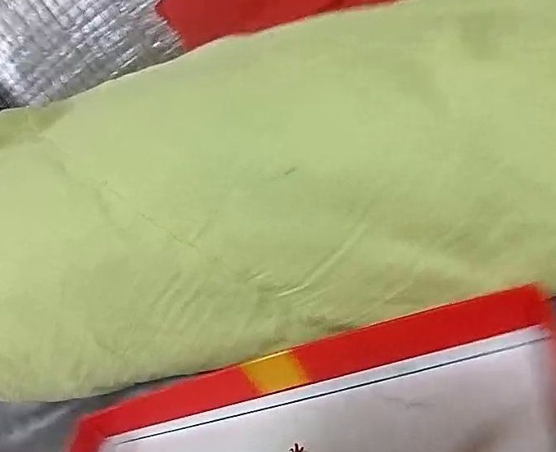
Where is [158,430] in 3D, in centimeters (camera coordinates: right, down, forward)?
(-6.9, 11.2, 26.1)

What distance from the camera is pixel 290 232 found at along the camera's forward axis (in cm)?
22.1

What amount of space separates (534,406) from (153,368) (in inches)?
8.04

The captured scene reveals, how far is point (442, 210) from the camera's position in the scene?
196 mm

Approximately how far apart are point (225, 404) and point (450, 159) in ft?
0.517

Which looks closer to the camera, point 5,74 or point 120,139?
point 120,139

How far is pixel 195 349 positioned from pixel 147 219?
7.5cm

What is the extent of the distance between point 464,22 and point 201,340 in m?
0.208

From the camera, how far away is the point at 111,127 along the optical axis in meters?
0.265

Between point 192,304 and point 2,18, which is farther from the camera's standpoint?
point 2,18

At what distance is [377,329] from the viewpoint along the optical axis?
0.199m

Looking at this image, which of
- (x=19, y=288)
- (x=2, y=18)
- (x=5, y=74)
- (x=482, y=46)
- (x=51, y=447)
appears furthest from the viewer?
(x=5, y=74)

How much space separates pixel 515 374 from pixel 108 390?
0.808 feet

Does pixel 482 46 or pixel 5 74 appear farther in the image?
pixel 5 74

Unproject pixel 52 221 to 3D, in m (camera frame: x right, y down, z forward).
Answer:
(-0.123, -0.008, 0.260)

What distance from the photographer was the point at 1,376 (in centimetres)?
30.5

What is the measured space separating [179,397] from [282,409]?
0.058m

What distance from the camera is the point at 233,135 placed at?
8.92 inches

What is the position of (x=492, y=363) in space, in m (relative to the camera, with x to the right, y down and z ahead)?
(0.086, 0.051, 0.182)

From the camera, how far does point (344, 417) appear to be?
0.202 m

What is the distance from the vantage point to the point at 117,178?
24.6cm

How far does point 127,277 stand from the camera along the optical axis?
0.249 meters

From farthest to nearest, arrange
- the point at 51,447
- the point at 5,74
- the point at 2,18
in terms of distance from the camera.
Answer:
the point at 5,74 → the point at 2,18 → the point at 51,447
